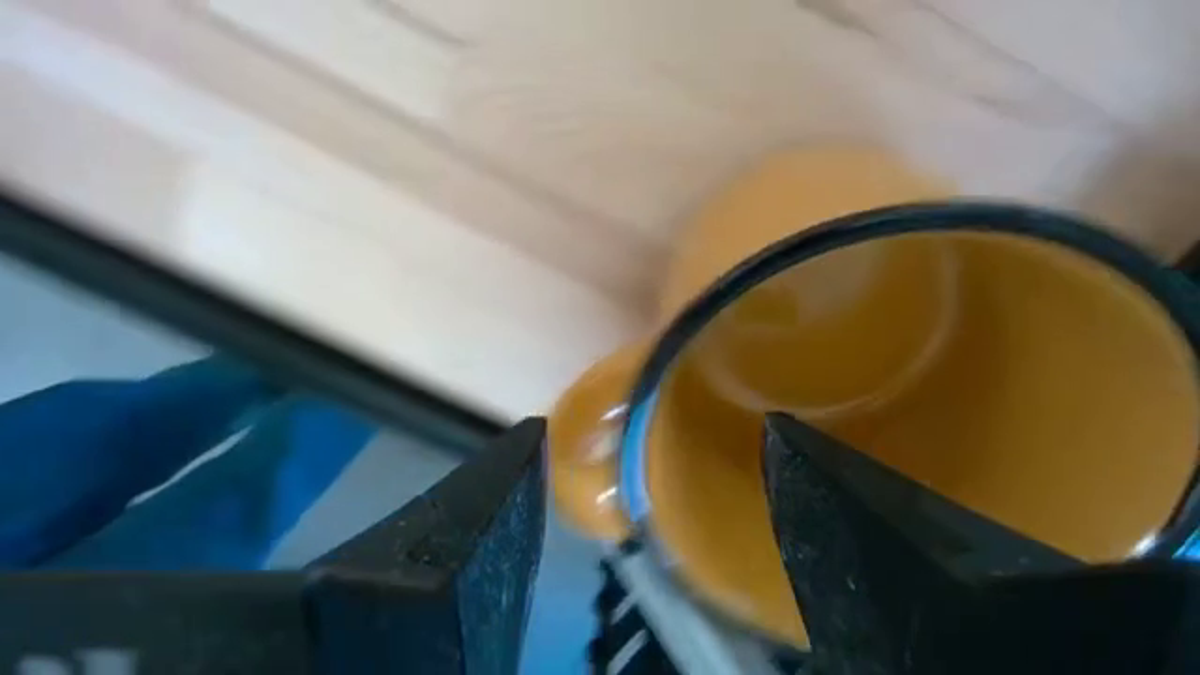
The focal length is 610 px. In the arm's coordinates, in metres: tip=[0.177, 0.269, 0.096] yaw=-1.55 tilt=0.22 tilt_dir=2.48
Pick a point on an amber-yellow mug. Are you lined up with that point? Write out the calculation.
Amber-yellow mug: at (882, 375)
Going straight down, the gripper lands at: (679, 235)
Offset right in the image ≈ 0.068 m
Offset up in the image ≈ -0.037 m
Image right, in the arm's axes = (cos(yaw), sin(yaw)) = (cos(-1.55), sin(-1.55)) = (0.021, -1.000)
Image up, in the arm's axes = (-sin(yaw), cos(yaw)) = (1.000, 0.021)
Move = offset right * image right + offset up * image up = 0.068 * (0.021, -1.000) + (-0.037) * (1.000, 0.021) = (-0.036, -0.069) m
Goal = tip + move = (0.177, 0.269) + (-0.036, -0.069) = (0.141, 0.200) m
Distance to move = sqrt((-0.036)^2 + (-0.069)^2) = 0.078 m
Lined up (within 0.02 m)? 0.078 >= 0.02, so no
